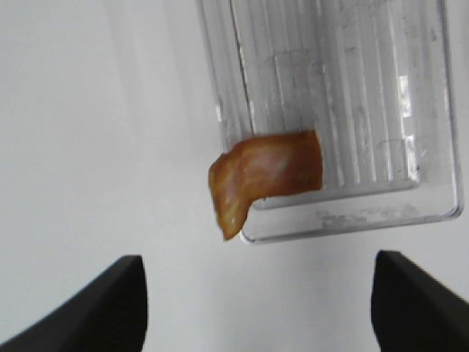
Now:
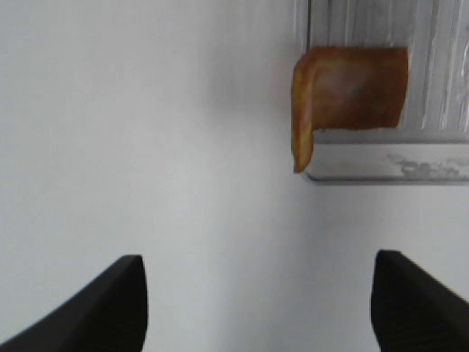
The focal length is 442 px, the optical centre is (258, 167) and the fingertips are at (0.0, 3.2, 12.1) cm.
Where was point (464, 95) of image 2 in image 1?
[369, 158]
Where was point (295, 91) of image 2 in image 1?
[211, 185]
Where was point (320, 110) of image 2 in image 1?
[256, 185]
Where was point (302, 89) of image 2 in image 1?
[218, 182]
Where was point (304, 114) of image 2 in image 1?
[225, 198]
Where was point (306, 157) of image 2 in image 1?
[235, 228]
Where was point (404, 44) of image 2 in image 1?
[313, 127]
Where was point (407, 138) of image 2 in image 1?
[330, 196]
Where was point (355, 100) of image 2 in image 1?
[284, 173]
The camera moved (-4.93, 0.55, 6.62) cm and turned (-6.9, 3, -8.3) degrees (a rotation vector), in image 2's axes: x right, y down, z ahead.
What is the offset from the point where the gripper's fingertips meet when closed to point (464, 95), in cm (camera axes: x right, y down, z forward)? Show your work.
Match in image 1: (369, 158)
Lens distortion: small
Corrected for the turn = (369, 158) rotated by (6.9, -3, 8.3) degrees = (349, 119)
Disparity in x = 349 - 464 = -115 px
Pixels from centre = 349 - 258 = 91 px
Depth = (focal length × move right - pixels from centre × move ahead) / disparity = (442 × (-4.93) - 91 × 6.62) / (-115) = (-2179.06 - 602.42) / (-115) = -2781.48 / (-115) = 24.2 cm
Right of the camera = (x - centre x) × depth / focal length = (464 - 258) × 24.2 / 442 = 11.3 cm
Down from the camera = (y - centre y) × depth / focal length = (95 - 167) × 24.2 / 442 = -3.9 cm
From the fingertips = (right, down, depth) - fingertips = (11.3, -3.9, 24.2) - (0.0, 3.2, 12.1) = (11.3, -7.1, 12.1) cm
Between the fingers? no
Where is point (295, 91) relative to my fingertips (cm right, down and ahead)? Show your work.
Match in image 1: (211, 185)
Lens distortion: small
Corrected for the turn = (211, 185) rotated by (6.9, -3, 8.3) degrees = (189, 123)
Disparity in x = 189 - 295 = -106 px
Pixels from centre = 189 - 258 = -69 px
Depth = (focal length × move right - pixels from centre × move ahead) / disparity = (442 × (-4.93) - (-69) × 6.62) / (-106) = (-2179.06 - (-456.78)) / (-106) = -1722.28 / (-106) = 16.2 cm
Right of the camera = (x - centre x) × depth / focal length = (295 - 258) × 16.2 / 442 = 1.4 cm
Down from the camera = (y - centre y) × depth / focal length = (91 - 167) × 16.2 / 442 = -2.8 cm
From the fingertips = (right, down, depth) - fingertips = (1.4, -2.8, 16.2) - (0.0, 3.2, 12.1) = (1.4, -6.0, 4.1) cm
Between the fingers? no
